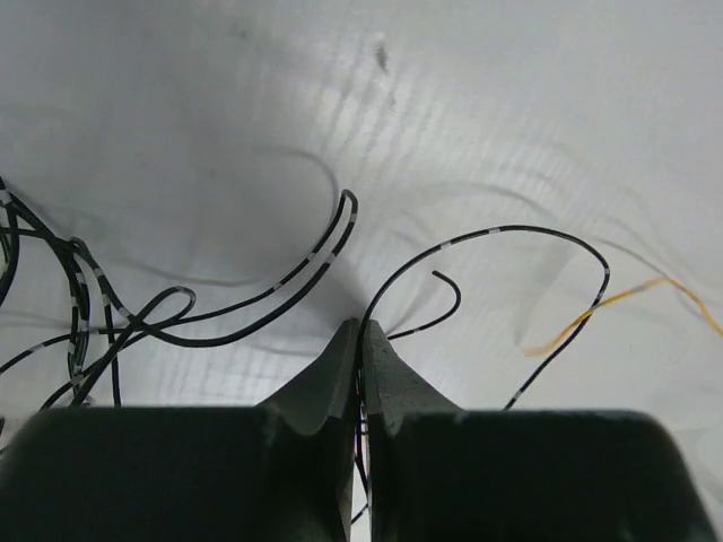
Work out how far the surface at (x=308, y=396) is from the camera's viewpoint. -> 0.082 m
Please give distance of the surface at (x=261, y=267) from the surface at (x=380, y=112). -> 0.057 m
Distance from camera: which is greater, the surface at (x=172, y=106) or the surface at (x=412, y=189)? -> the surface at (x=412, y=189)
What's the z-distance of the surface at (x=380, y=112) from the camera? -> 0.117 m
